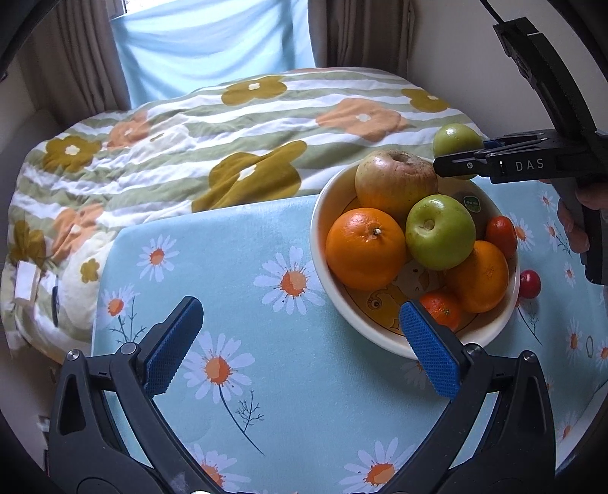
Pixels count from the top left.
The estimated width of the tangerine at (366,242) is 0.056 m.
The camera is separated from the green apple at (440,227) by 0.130 m.
